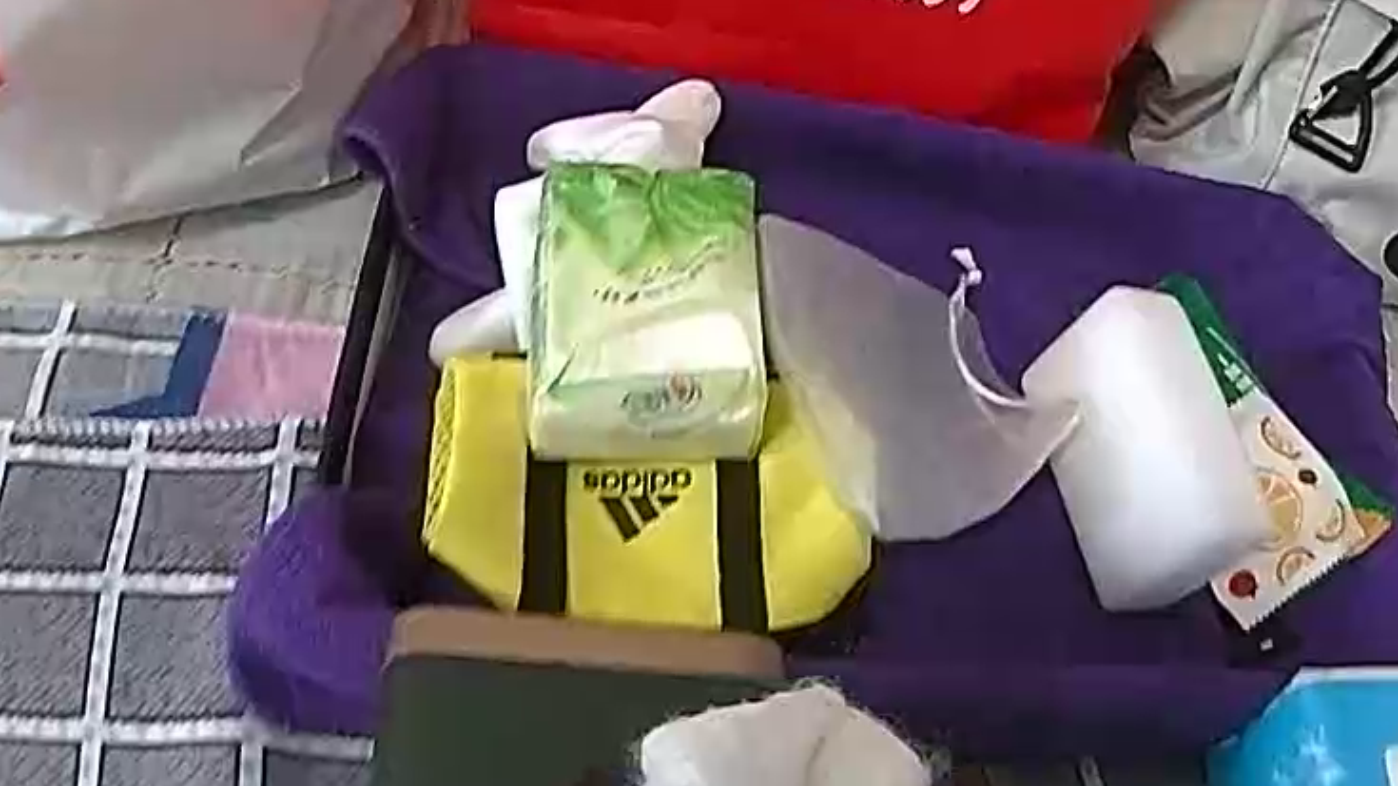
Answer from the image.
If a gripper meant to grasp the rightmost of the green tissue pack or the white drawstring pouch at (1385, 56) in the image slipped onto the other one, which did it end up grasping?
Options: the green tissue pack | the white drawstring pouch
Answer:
the green tissue pack
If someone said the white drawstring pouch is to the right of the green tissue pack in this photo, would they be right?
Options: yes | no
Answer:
yes
